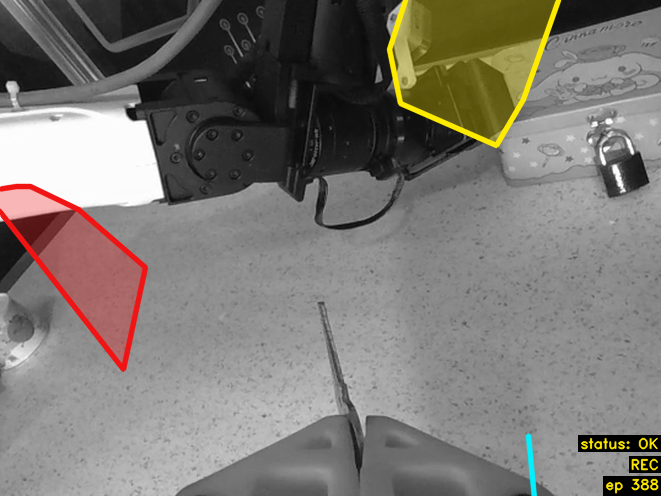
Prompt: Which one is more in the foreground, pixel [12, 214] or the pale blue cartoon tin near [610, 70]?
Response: pixel [12, 214]

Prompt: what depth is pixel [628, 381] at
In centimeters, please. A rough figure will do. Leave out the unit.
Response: 30

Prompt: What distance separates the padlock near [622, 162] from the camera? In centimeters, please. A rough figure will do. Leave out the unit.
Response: 39

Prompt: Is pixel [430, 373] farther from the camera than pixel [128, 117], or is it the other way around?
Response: pixel [430, 373]

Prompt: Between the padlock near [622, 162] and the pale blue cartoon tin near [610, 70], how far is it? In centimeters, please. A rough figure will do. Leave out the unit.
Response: 8

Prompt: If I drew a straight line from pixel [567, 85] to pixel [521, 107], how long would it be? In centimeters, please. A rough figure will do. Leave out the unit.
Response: 4

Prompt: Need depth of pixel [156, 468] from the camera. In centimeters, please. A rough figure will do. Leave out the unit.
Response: 41

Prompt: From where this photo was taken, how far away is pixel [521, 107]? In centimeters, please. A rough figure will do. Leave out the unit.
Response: 41

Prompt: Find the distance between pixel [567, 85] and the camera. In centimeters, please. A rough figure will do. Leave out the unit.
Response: 40

